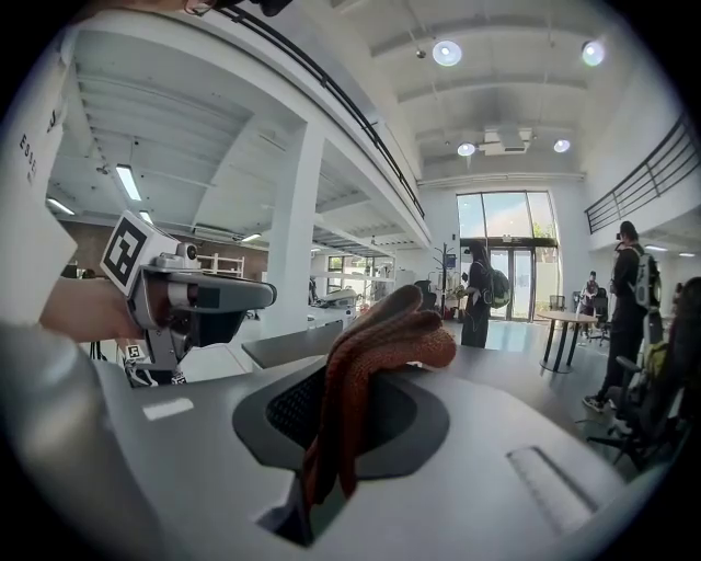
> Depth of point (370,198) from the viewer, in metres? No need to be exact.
2.7 m
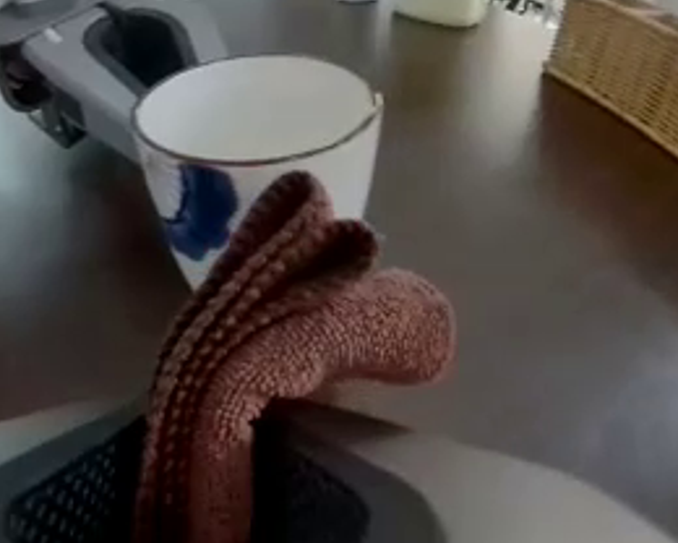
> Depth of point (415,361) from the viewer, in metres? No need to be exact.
0.1 m
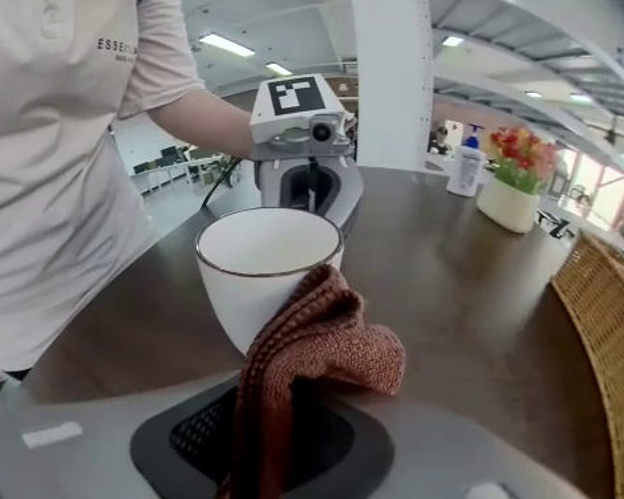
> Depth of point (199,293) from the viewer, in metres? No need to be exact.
0.2 m
